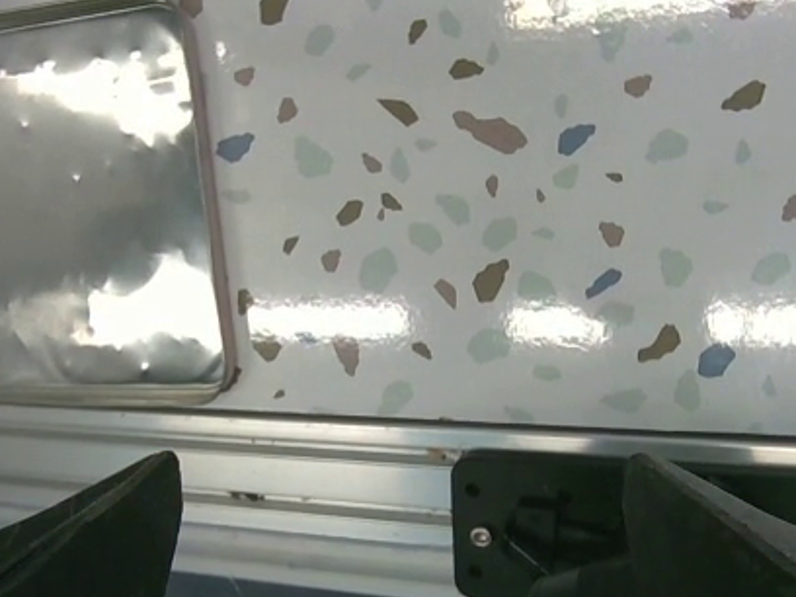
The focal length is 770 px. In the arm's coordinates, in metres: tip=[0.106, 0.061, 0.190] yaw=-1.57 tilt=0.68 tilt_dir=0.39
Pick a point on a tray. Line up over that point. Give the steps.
Tray: pixel (43, 139)
Where the gripper would land: (537, 316)
Offset right in the picture ≈ -0.239 m
Offset up in the picture ≈ 0.075 m
Picture right, in the arm's axes = (cos(yaw), sin(yaw)) = (cos(-1.57), sin(-1.57)) = (0.001, -1.000)
Picture up, in the arm's axes = (-sin(yaw), cos(yaw)) = (1.000, 0.001)
Move = offset right × picture right + offset up × picture up = -0.239 × (0.001, -1.000) + 0.075 × (1.000, 0.001) = (0.075, 0.239) m
Target = tip + move = (0.106, 0.061) + (0.075, 0.239) = (0.181, 0.300) m
Distance to move = √(0.075² + 0.239²) = 0.250 m
Already lined up (within 0.02 m)? 0.250 ≥ 0.02, so no
